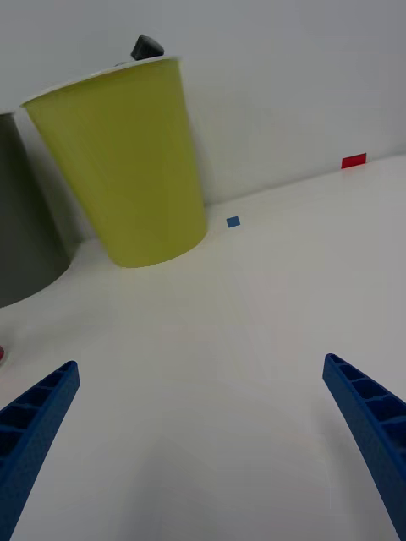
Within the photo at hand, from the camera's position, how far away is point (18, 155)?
0.44m

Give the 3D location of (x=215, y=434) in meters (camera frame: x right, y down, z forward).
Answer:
(0.009, 0.106, 0.214)

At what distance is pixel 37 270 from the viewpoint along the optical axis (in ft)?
1.55

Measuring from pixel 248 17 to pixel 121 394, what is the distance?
1.707 feet

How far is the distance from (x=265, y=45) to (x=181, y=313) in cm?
42.2

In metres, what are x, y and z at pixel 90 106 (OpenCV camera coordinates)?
(-0.116, -0.171, 0.341)

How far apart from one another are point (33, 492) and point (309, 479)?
0.568 feet

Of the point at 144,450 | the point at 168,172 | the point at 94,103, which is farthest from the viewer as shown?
the point at 168,172

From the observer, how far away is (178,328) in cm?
32.0

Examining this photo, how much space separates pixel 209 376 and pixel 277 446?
7.6cm

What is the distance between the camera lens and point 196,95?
51.4cm

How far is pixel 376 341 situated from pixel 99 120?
337 millimetres

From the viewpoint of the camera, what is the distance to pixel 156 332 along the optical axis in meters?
0.32

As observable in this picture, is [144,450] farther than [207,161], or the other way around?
[207,161]

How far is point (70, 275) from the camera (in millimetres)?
500

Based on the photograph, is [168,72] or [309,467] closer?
[309,467]

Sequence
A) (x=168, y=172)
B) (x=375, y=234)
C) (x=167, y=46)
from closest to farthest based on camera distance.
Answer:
1. (x=375, y=234)
2. (x=168, y=172)
3. (x=167, y=46)

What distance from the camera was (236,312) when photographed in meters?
0.32

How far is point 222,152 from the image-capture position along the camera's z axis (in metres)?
0.56

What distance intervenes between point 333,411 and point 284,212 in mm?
340

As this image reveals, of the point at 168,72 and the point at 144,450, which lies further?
the point at 168,72

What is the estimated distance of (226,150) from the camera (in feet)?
1.85

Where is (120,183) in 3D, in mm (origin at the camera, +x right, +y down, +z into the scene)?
(-96, -105, 392)
